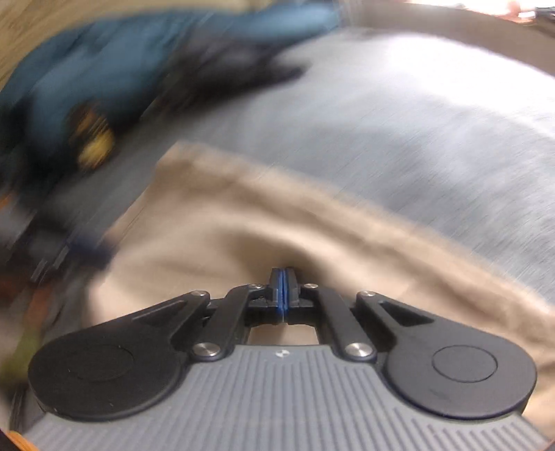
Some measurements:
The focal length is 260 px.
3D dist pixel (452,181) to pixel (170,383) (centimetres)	24.5
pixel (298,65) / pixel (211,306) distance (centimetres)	53.1
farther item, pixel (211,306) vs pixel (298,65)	pixel (298,65)
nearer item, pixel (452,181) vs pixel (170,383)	pixel (170,383)
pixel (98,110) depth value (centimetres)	43.2
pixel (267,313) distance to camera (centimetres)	9.5
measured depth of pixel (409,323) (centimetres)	7.2
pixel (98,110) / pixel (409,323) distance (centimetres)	64.3
